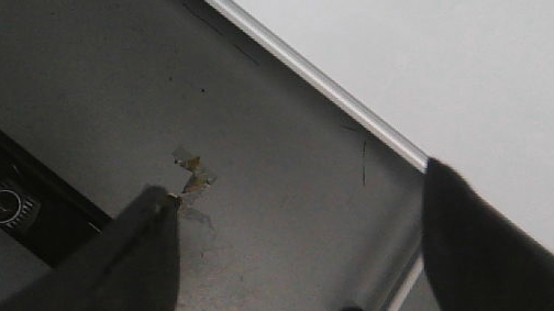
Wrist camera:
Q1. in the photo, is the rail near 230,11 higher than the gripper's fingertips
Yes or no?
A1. yes

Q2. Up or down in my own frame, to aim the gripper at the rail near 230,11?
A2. down

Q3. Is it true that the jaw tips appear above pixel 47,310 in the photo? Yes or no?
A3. yes

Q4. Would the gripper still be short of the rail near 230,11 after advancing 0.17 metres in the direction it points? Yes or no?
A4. yes

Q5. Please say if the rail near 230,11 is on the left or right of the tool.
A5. left

